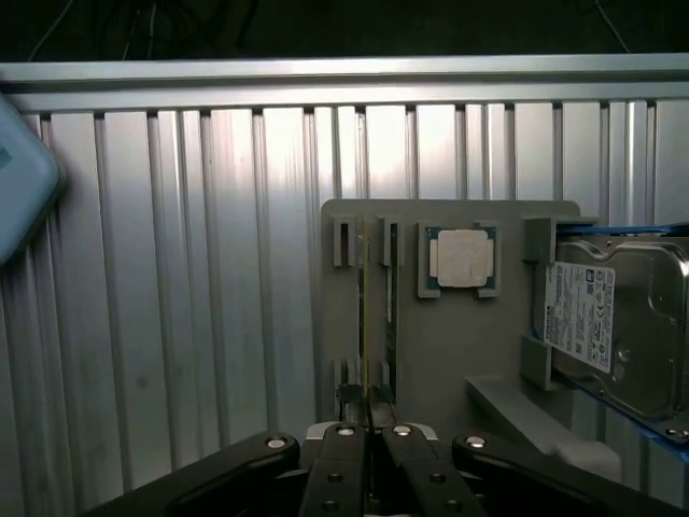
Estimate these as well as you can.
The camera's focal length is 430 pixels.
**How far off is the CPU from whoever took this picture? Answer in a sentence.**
The depth is 319 millimeters.

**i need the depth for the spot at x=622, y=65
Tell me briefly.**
337 millimeters or so.

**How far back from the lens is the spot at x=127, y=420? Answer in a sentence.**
The depth is 335 millimeters.

